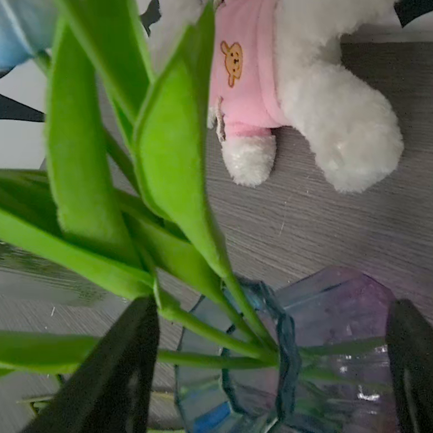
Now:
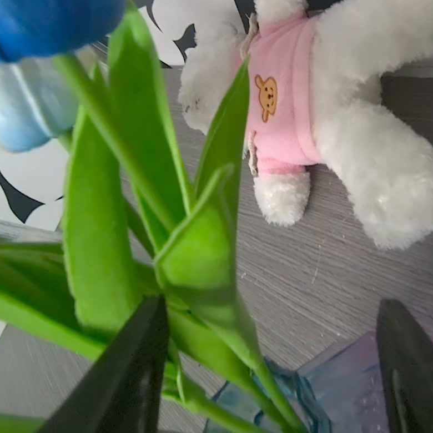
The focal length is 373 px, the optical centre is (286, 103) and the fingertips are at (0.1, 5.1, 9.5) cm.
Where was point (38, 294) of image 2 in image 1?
[21, 207]
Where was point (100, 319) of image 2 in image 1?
[80, 225]
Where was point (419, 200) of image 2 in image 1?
[373, 144]
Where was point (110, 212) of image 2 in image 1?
[88, 124]
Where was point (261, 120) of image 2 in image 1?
[227, 85]
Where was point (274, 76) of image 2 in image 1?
[239, 42]
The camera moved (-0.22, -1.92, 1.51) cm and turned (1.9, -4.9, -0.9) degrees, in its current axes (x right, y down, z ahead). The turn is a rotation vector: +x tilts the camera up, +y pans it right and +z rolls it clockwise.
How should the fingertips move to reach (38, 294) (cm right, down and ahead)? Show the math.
Same point in image 1: (21, 207)
Lens distortion: small
Corrected for the turn = (21, 207) rotated by (-1.9, 4.9, 0.9) degrees = (63, 211)
Parallax in y = 211 - 294 = -83 px
Pixels from centre = 211 - 103 = 108 px
Depth = (focal length * move down - pixels from centre * move ahead) / parallax = (373 * (-1.92) - 108 * 1.51) / (-83) = (-716.16 - 163.08) / (-83) = -879.24 / (-83) = 10.6 cm
Right of the camera: about -7.1 cm
Down from the camera: about 5.1 cm
From the fingertips = (right, down, depth) - fingertips = (-7.1, 5.1, 10.6) - (0.1, 5.1, 9.5) = (-7.2, 0.0, 1.1) cm
Between the fingers? no
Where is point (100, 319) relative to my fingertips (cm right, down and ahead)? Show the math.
Same point in image 1: (80, 225)
Lens distortion: small
Corrected for the turn = (80, 225) rotated by (-1.9, 4.9, 0.9) degrees = (116, 230)
Parallax in y = 230 - 319 = -89 px
Pixels from centre = 230 - 103 = 127 px
Depth = (focal length * move down - pixels from centre * move ahead) / parallax = (373 * (-1.92) - 127 * 1.51) / (-89) = (-716.16 - 191.77) / (-89) = -907.93 / (-89) = 10.2 cm
Right of the camera: about -5.1 cm
Down from the camera: about 5.5 cm
From the fingertips = (right, down, depth) - fingertips = (-5.1, 5.5, 10.2) - (0.1, 5.1, 9.5) = (-5.2, 0.4, 0.7) cm
Between the fingers? no
